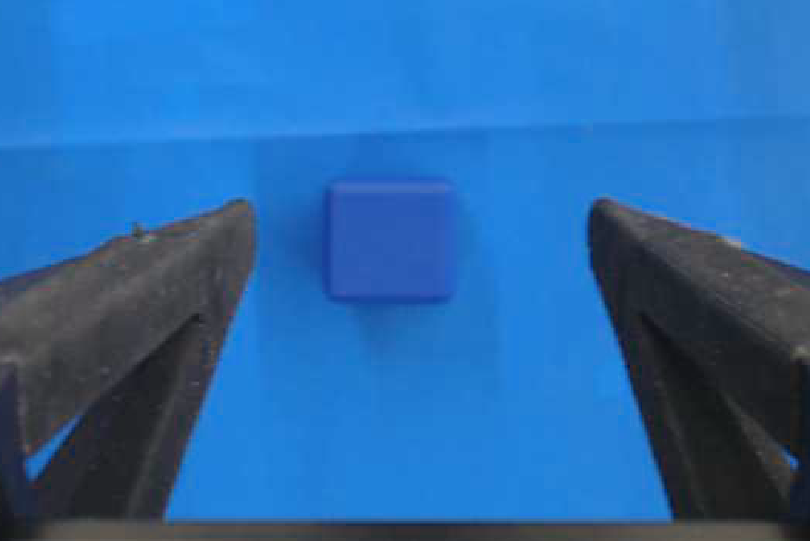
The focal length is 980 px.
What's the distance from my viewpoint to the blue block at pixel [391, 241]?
Roughly 31.1 cm.
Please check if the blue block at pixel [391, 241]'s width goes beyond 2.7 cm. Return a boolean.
True
